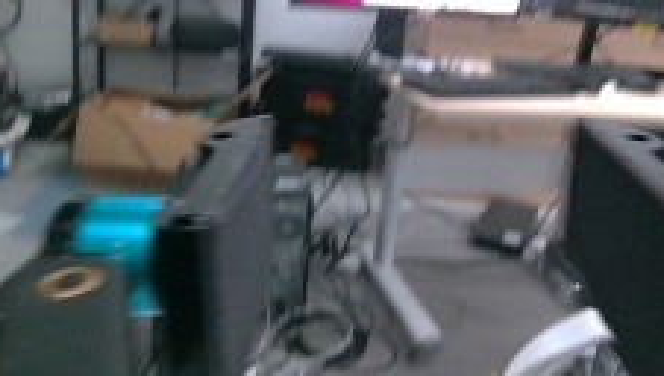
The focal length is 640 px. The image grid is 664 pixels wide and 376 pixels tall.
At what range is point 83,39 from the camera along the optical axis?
2.683m

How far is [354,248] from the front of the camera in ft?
6.713

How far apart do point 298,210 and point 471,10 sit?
664 millimetres

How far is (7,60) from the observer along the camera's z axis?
284.2 cm

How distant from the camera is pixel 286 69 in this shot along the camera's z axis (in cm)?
257.8

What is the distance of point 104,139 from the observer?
2.308m

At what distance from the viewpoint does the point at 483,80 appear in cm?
143.0

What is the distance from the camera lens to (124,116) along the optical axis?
2.271 meters

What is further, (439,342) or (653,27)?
(653,27)

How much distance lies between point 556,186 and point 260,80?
3.897 ft

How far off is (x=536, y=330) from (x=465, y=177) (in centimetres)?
46.2

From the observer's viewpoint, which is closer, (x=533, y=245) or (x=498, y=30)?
(x=533, y=245)

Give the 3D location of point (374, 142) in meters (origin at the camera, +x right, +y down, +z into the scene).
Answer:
(0.179, -0.191, 2.632)

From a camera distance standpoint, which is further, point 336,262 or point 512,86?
point 336,262

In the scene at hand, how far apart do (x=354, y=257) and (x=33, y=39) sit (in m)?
1.900

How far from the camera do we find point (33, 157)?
259.7 centimetres

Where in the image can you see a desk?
(536, 107)

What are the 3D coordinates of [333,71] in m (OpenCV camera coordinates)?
(0.009, -0.471, 2.560)
